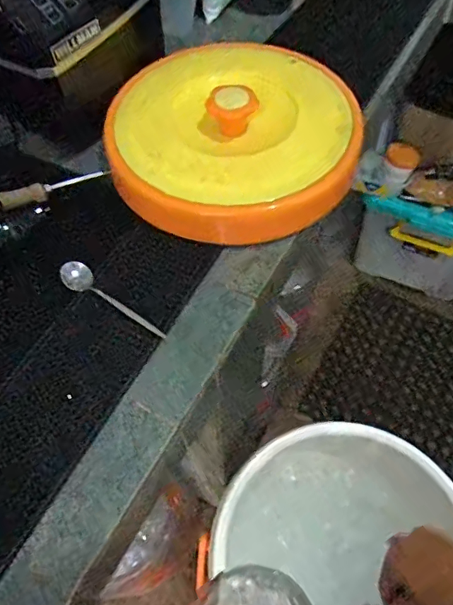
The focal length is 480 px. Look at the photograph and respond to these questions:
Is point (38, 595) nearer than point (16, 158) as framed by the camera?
Yes

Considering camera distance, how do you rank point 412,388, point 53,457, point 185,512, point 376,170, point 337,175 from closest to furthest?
point 53,457
point 337,175
point 412,388
point 185,512
point 376,170

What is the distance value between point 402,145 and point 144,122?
0.94 metres

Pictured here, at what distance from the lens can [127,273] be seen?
510 millimetres

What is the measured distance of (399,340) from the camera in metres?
0.62

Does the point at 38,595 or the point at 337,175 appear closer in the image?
the point at 38,595

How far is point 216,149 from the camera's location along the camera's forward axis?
57.9 centimetres

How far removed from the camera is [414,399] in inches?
22.82

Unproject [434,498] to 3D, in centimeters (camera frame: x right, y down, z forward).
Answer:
(26.7, 25.1, 61.8)

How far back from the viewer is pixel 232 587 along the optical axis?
335mm

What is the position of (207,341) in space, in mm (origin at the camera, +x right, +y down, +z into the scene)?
(-19, 38, 475)

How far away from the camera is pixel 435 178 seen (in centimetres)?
131.8

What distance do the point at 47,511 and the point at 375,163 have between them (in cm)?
121.4

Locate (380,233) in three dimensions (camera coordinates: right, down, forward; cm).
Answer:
(47.7, -21.5, 149.5)

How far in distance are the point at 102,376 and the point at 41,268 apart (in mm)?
136

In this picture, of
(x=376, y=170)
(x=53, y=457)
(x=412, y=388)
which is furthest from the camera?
(x=376, y=170)

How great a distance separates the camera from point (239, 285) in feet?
1.67

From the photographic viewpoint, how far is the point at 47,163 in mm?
606

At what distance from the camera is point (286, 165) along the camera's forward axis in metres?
0.57

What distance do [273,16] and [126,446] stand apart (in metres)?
0.71

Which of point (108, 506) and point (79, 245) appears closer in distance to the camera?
point (108, 506)

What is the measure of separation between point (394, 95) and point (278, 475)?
3.262 feet

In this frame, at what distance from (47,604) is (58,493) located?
0.259 ft
